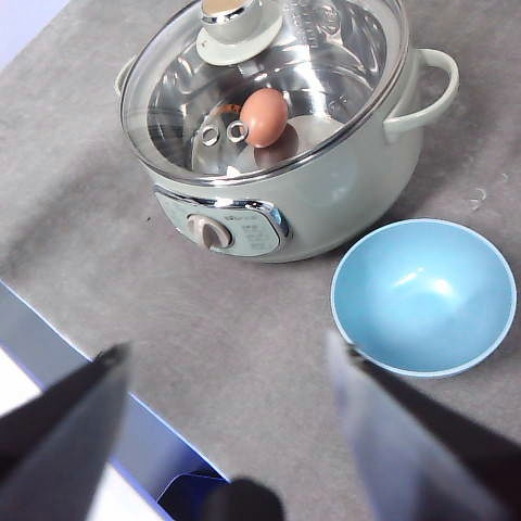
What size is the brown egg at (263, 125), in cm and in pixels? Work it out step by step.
True size ≈ 5.1 cm
Edge pixels: (263, 89), (263, 147)
Size in pixels = 147 - 89 = 58 px
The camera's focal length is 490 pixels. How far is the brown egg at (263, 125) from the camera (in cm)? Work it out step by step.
Distance from the camera = focal length · true size / size in pixels = 490 · 5.1 / 58 = 43.1 cm
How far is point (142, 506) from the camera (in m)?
0.40
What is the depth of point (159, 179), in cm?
38.5
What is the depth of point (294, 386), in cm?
39.5
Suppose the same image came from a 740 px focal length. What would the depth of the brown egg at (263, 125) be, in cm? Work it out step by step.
Distance from the camera = focal length · true size / size in pixels = 740 · 5.1 / 58 = 65.1 cm
